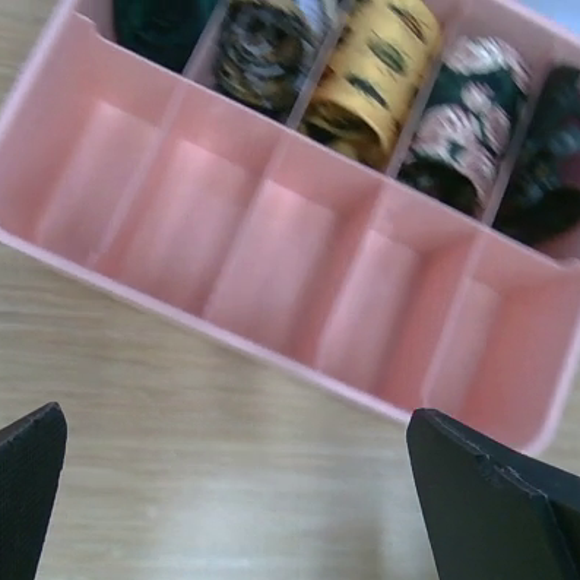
the pink plastic compartment tray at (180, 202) camera range: 35.3 centimeters
L/R of the dark green roll at (159, 28) w.r.t. gripper: left
the pink plastic compartment tray left/right of gripper: left
L/R offset from the gripper to the yellow insect-print roll at (377, 67): right: 7.0 centimeters
